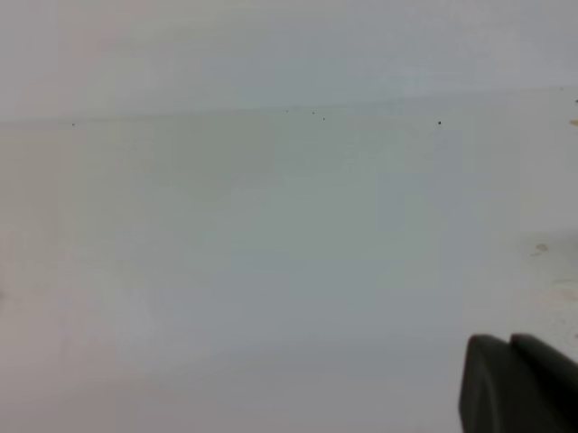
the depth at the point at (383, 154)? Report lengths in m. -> 0.519
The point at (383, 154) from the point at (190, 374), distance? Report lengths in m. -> 0.281
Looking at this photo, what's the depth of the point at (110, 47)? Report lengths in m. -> 0.525
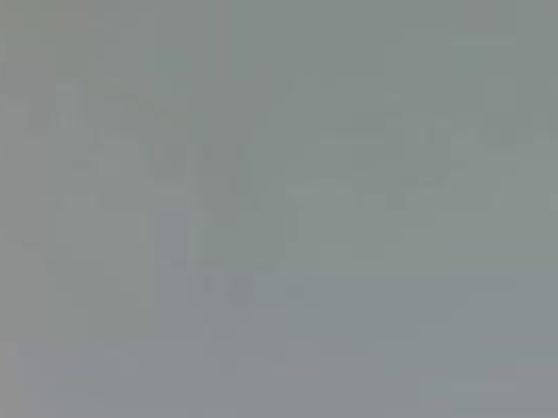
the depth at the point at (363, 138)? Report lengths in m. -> 0.373
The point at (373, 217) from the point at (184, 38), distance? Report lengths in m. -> 0.078
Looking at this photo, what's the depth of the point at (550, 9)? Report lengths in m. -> 0.360
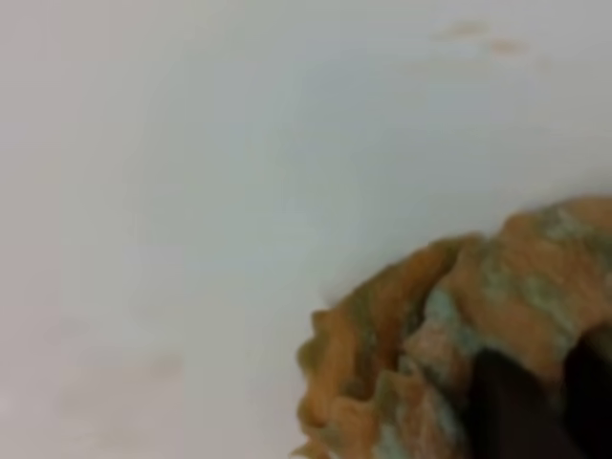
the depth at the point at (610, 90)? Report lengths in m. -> 0.117
